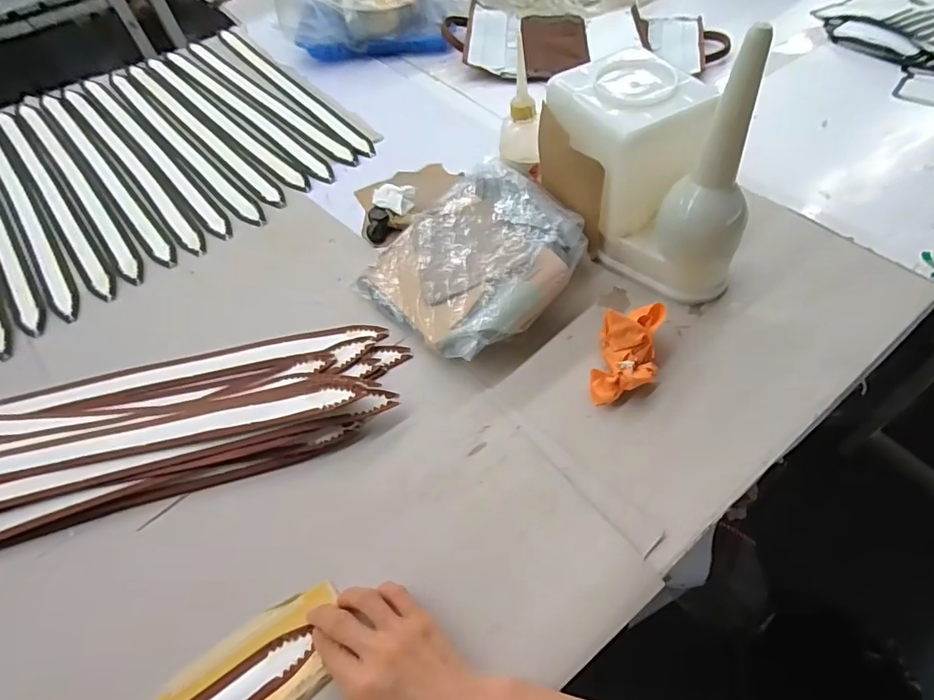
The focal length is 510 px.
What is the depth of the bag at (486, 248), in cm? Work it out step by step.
Opposite edges: (545, 191), (415, 333)
Real span ~ 21.6 cm
Apparent span = sqrt((545 - 415)**2 + (333 - 191)**2) = 193 px
Depth = focal length * real span / apparent span = 510 * 21.6 / 193 = 57.1 cm
